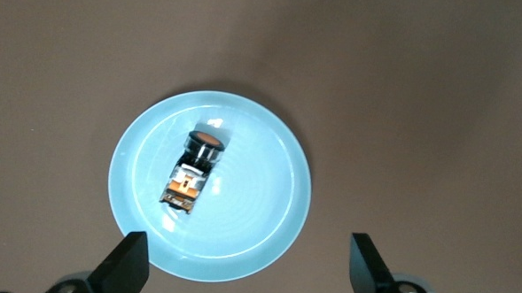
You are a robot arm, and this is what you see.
Query: Find the gripper-frame vertical offset from the pointing axis to the switch at (195, 168). No need to be exact.
Result: Up 12 millimetres.
Query: Project the fingertip-to-switch at (195, 168) vector onto the approach axis: how long is it? No need to be exact.
Result: About 129 millimetres.
Query: How far must I translate sideways so my jaws align with the plate at (268, 212)? No need to be exact.
Result: Right 8 millimetres.
Query: How far is it, along the gripper's heading, from the fingertips to the plate at (268, 212)? No need to be exact.
Result: About 167 millimetres.
Query: Which way is the switch at (195, 168) from the gripper, left or right?
Result: Left.
